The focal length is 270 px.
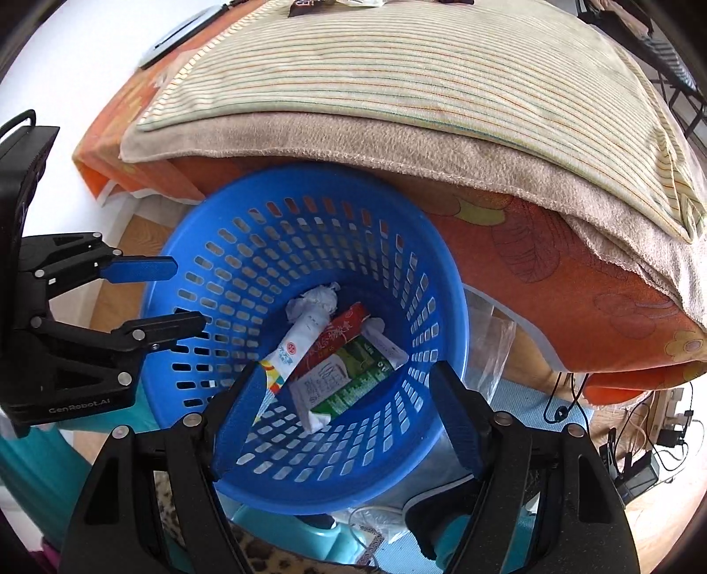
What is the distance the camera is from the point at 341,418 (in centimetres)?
32.1

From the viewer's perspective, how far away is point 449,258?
0.15 meters

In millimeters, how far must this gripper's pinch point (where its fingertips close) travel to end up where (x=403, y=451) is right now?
60

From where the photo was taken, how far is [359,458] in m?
0.17

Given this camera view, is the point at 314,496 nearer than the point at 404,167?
No

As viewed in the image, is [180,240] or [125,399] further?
[180,240]

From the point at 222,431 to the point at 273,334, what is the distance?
328mm

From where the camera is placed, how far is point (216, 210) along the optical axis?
205 millimetres

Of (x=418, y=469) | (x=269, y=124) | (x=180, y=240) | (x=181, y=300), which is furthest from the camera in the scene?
(x=418, y=469)

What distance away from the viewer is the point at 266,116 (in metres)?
0.13

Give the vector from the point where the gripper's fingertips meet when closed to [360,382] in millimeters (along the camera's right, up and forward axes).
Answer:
(13, -69, 181)

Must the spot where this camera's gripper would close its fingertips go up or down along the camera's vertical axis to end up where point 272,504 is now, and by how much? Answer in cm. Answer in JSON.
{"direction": "down", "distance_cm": 9.6}

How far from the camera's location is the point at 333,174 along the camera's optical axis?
0.558 feet

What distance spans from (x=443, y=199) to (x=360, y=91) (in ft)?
0.26

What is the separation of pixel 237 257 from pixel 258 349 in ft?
0.48

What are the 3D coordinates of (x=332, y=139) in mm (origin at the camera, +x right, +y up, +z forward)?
(-8, 77, 120)

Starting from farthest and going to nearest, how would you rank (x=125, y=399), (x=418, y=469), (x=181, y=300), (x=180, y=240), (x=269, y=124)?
(x=418, y=469) → (x=181, y=300) → (x=180, y=240) → (x=269, y=124) → (x=125, y=399)

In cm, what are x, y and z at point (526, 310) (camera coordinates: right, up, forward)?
(16.7, -1.6, 21.5)

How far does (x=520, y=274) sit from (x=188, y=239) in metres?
0.27

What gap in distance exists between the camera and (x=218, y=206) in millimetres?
203

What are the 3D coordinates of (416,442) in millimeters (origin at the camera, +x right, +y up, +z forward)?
(37, -80, 128)

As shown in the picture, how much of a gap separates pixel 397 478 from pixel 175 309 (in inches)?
8.96

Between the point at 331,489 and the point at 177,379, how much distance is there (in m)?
0.16

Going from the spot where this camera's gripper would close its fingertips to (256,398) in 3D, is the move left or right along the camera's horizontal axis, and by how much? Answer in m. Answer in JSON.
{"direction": "left", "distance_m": 0.038}

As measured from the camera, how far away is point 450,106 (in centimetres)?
10.5

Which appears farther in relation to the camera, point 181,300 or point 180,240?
point 181,300

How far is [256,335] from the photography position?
0.35 metres
